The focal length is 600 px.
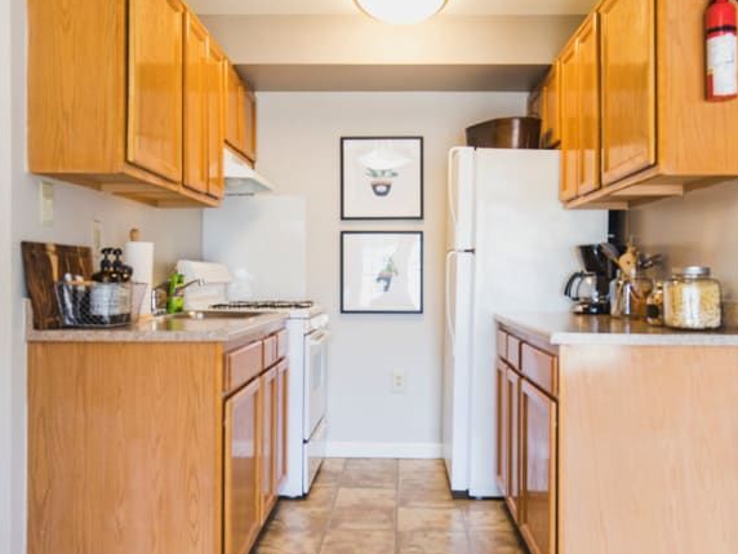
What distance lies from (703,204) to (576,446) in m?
1.03

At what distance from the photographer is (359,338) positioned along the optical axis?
144 inches

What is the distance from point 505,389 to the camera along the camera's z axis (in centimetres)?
263

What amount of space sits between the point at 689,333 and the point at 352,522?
1605 millimetres

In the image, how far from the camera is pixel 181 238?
10.8 ft

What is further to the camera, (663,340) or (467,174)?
(467,174)

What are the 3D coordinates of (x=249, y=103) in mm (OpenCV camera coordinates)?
(-683, -993, 3468)

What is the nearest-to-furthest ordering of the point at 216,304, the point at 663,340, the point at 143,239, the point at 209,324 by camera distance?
1. the point at 663,340
2. the point at 209,324
3. the point at 143,239
4. the point at 216,304

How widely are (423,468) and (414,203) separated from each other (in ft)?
5.04

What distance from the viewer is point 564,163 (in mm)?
2782

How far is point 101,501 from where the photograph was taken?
184cm

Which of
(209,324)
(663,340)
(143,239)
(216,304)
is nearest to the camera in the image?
(663,340)

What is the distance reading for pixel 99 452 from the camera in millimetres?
1836

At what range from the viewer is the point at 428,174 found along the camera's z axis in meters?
3.61

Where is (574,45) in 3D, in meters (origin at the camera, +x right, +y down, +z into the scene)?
(0.91, -1.02, 2.64)

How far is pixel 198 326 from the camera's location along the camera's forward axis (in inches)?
81.6

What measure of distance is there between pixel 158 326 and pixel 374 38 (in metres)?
1.89

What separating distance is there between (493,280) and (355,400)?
1258mm

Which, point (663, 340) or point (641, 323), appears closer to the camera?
point (663, 340)

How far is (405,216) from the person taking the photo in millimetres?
3609

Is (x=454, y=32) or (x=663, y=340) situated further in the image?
(x=454, y=32)

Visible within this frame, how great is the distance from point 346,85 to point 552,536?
2624 millimetres

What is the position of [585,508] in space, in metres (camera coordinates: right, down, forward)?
(0.66, 0.70, 1.82)
